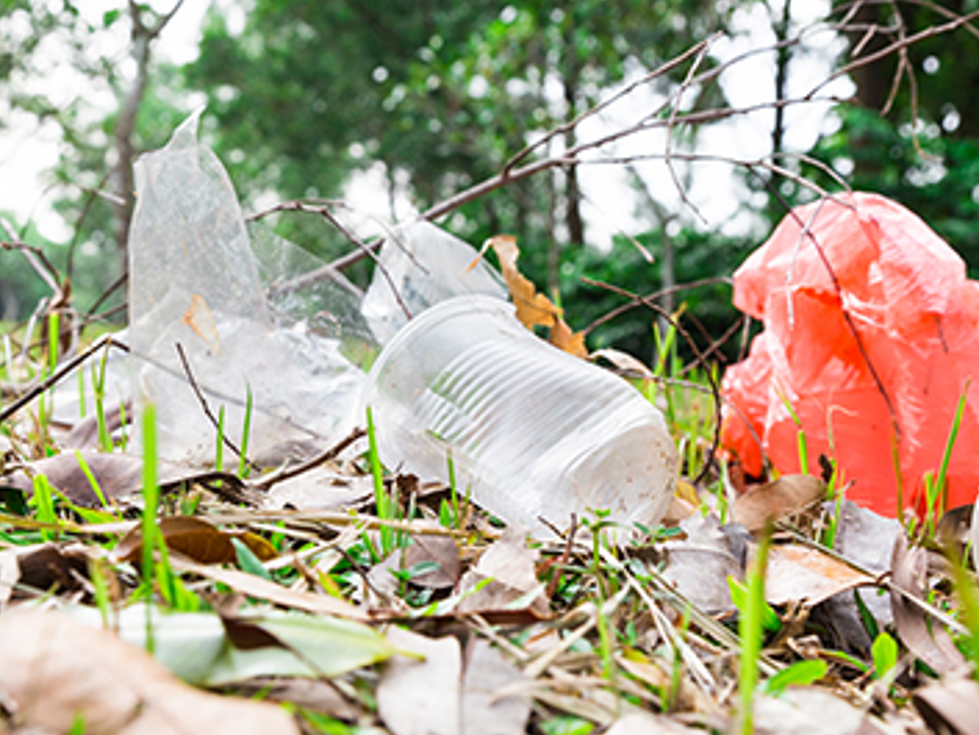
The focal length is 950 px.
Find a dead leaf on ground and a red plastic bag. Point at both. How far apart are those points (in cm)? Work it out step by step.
Dead leaf on ground: at (248, 644), depth ≈ 21.2 cm
Red plastic bag: at (888, 361), depth ≈ 41.3 cm
Difference across the image ≈ 24.6 cm
Depth difference = 41.3 - 21.2 = 20.1 cm
Straight-line distance = sqrt(difference across the image^2 + depth difference^2) = sqrt(24.6^2 + 20.1^2) = 31.8 cm
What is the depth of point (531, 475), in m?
0.34
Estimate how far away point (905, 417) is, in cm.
40.4
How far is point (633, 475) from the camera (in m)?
0.34
